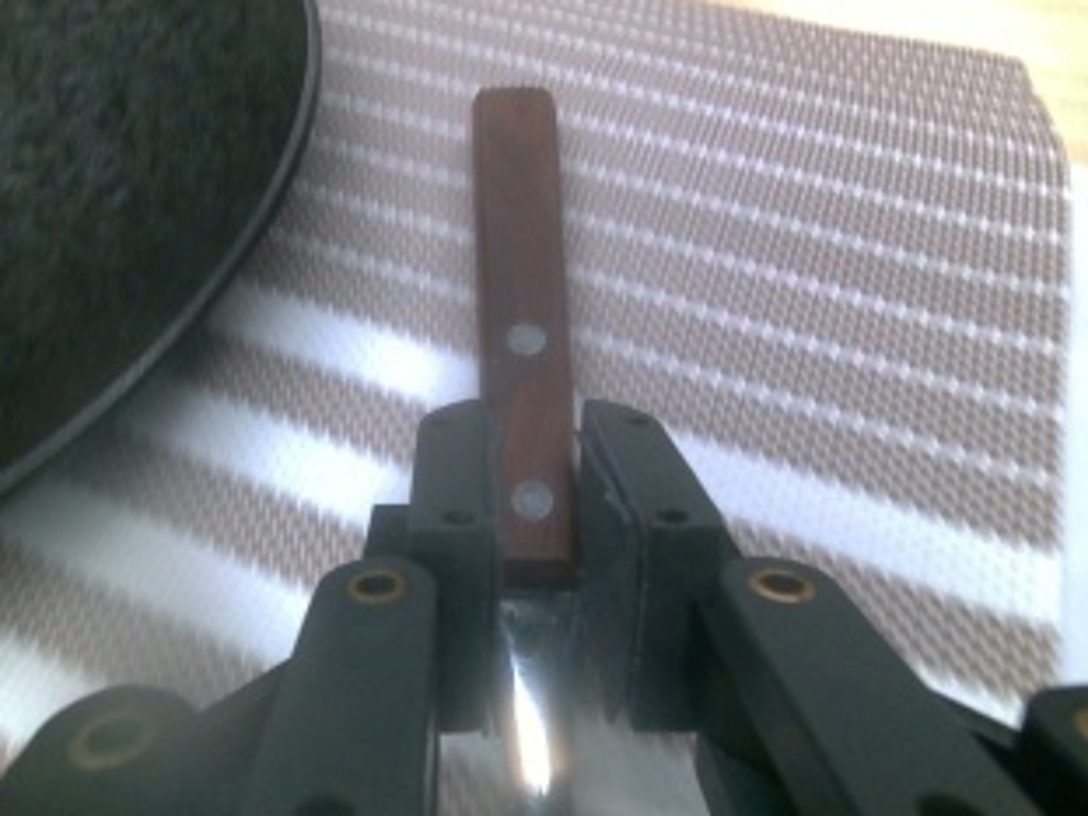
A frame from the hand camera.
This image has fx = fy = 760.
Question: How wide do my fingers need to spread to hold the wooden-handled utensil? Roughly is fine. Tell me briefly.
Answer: It's about 0.01 meters across.

